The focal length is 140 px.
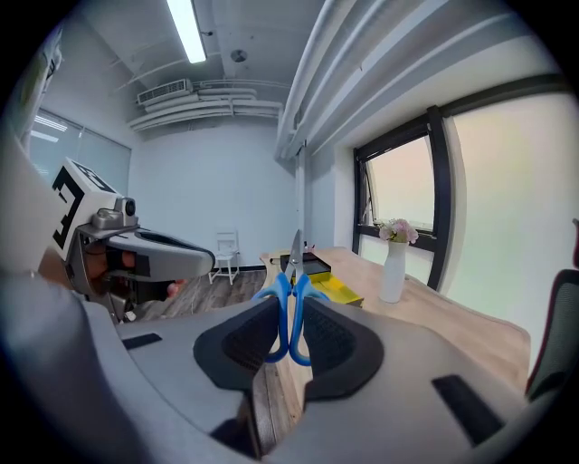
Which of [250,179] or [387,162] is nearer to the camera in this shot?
[387,162]

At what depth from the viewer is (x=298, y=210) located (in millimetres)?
2052

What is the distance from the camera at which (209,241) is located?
2.16 meters

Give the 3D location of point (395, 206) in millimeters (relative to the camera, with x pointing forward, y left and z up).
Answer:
(1129, -1014, 246)

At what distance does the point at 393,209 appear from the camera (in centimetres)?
116.2

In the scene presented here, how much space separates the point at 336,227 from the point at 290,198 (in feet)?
3.88

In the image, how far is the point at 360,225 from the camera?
1.42m

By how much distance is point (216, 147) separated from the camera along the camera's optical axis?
77.45 inches

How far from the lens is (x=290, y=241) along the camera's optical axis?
2444 millimetres

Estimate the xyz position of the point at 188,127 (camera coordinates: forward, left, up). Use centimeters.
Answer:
(178.0, 187.2, 190.0)

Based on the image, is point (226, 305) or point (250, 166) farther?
point (250, 166)

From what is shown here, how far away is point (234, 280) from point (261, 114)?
277.2 cm

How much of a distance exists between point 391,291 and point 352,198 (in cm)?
120.3

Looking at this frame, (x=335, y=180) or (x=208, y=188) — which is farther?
(x=208, y=188)

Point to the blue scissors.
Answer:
(287, 304)

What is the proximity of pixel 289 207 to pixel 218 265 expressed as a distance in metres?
1.61

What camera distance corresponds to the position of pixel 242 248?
7.577 ft

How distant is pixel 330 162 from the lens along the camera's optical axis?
1440mm
